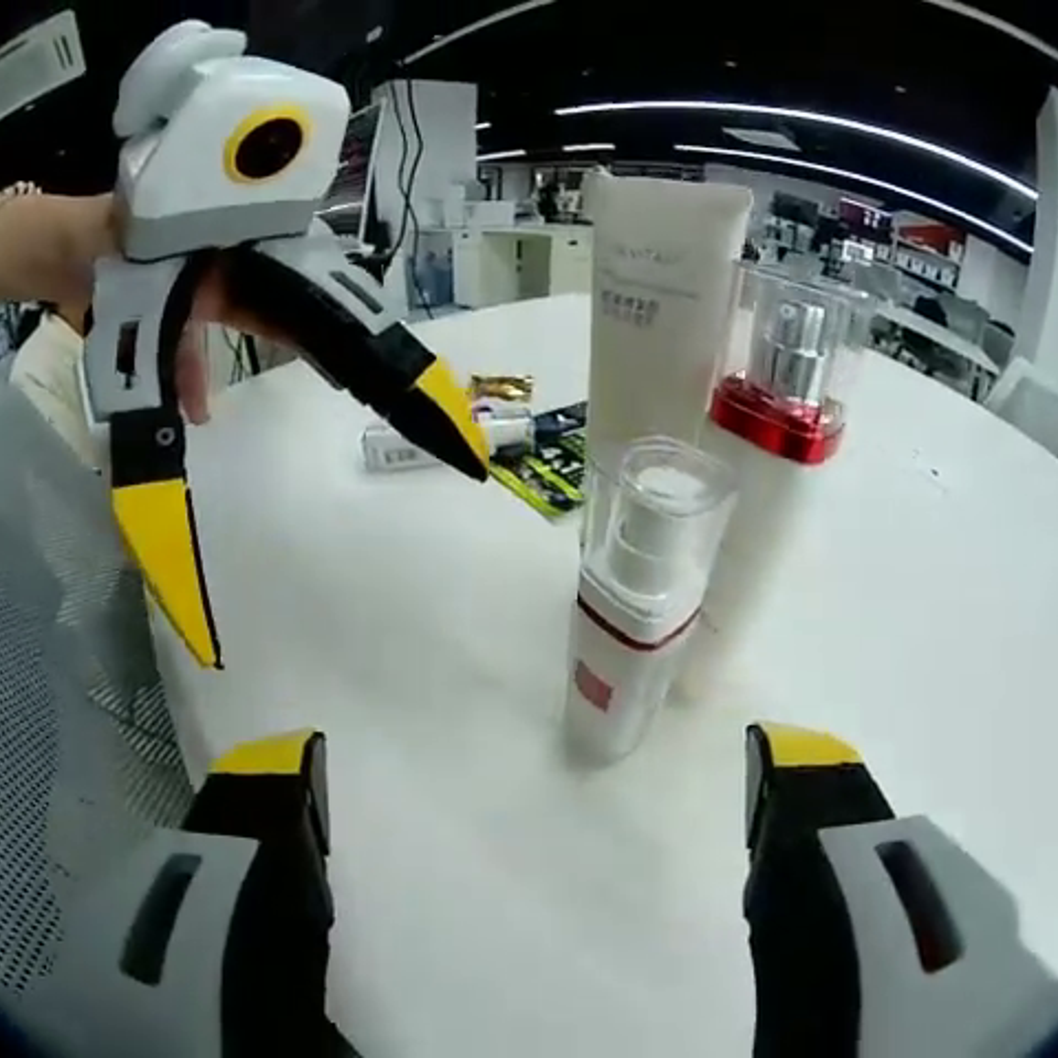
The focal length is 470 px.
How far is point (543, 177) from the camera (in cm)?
448.8
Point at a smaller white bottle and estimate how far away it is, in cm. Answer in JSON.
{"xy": [657, 527], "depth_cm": 9.7}
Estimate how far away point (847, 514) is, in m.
0.291
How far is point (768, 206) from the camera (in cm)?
408.4
